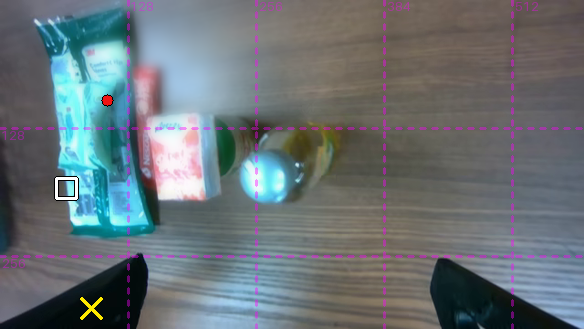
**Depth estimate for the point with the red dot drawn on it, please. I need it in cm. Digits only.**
36.4

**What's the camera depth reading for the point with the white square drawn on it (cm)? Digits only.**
44.2

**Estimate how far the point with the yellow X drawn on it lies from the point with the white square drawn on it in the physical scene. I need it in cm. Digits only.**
47.3

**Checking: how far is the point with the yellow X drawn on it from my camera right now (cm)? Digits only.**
6.9

